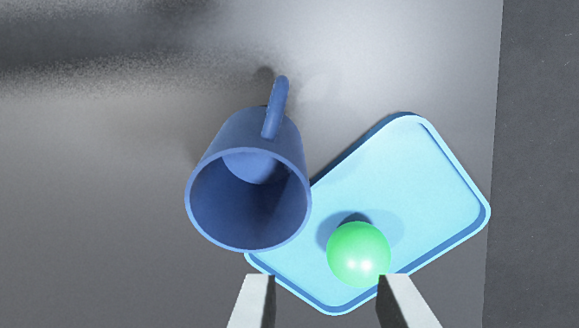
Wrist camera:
The distance from the camera to the mug at (253, 183) is 11.0 inches.
Comparing how far the tray at (387, 196) and pixel (369, 248) are from the camera, the nearer is pixel (369, 248).
The straight-line distance between pixel (369, 248) and the mug at (253, 183) is 5.1 inches.
In this photo, of pixel (567, 137) and the ball at (358, 254), the more distant one is pixel (567, 137).
